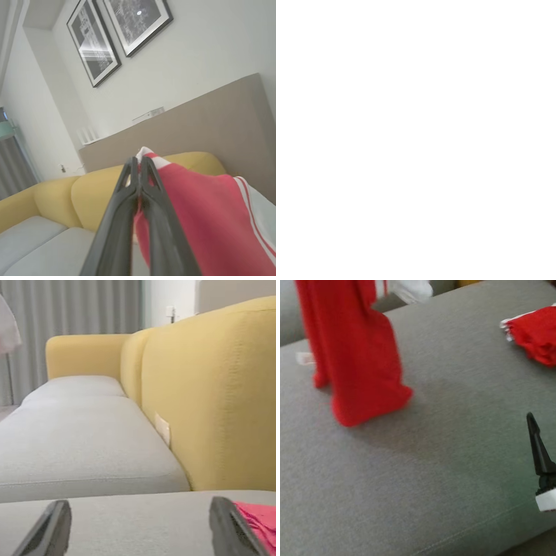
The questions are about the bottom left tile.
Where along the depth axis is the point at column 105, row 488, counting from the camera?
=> It's about 697 mm away.
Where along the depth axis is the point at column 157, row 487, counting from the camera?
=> It's about 721 mm away.
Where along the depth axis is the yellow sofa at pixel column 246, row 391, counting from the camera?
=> It's about 635 mm away.
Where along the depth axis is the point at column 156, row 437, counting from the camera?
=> It's about 993 mm away.
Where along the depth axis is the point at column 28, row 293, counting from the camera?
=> It's about 3724 mm away.
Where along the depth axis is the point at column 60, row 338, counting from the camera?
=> It's about 3049 mm away.
